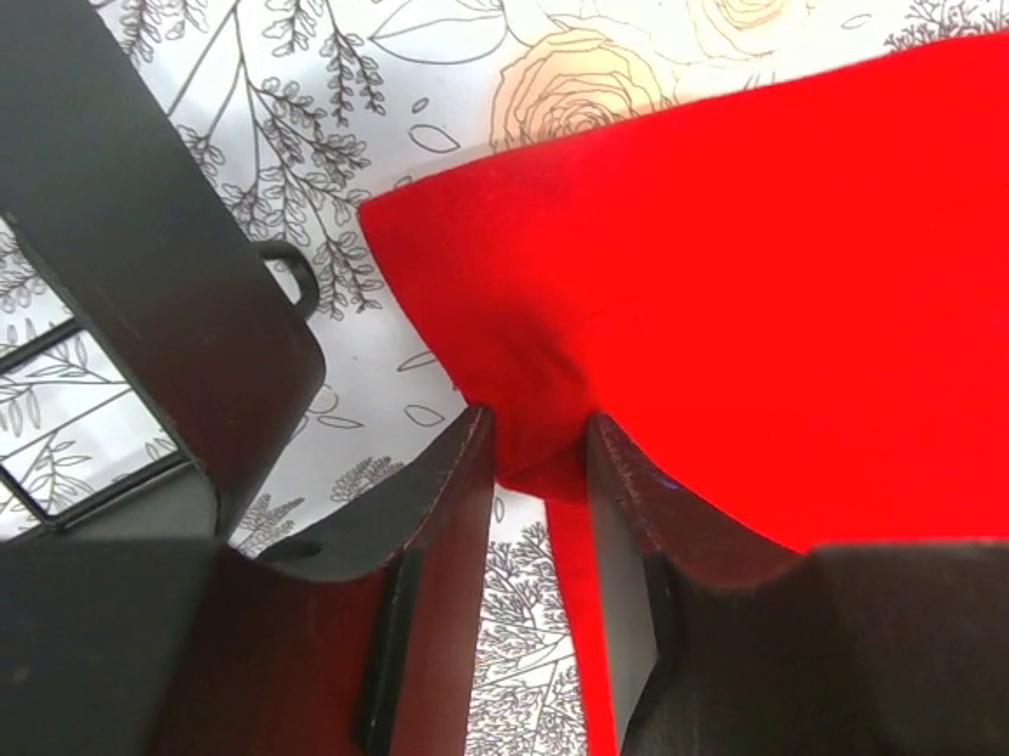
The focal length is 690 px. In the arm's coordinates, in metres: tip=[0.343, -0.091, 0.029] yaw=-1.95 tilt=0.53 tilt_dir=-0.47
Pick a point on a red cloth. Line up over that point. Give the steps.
Red cloth: pixel (831, 285)
Going straight down, the gripper lands at: (536, 403)
Gap right in the image ≈ 0.066 m
Gap up in the image ≈ 0.029 m
Image right, in the arm's axes = (cos(yaw), sin(yaw)) = (cos(-1.95), sin(-1.95)) = (-0.370, -0.929)
Image up, in the arm's axes = (-sin(yaw), cos(yaw)) = (0.929, -0.370)
Move = gap right · image right + gap up · image up = 0.066 · (-0.370, -0.929) + 0.029 · (0.929, -0.370) = (0.003, -0.072) m
Target = tip + move = (0.343, -0.091) + (0.003, -0.072) = (0.346, -0.163) m
Length of the move = √(0.003² + (-0.072)²) = 0.072 m
Lined up before the move (within 0.02 m)? 0.072 ≥ 0.02, so no
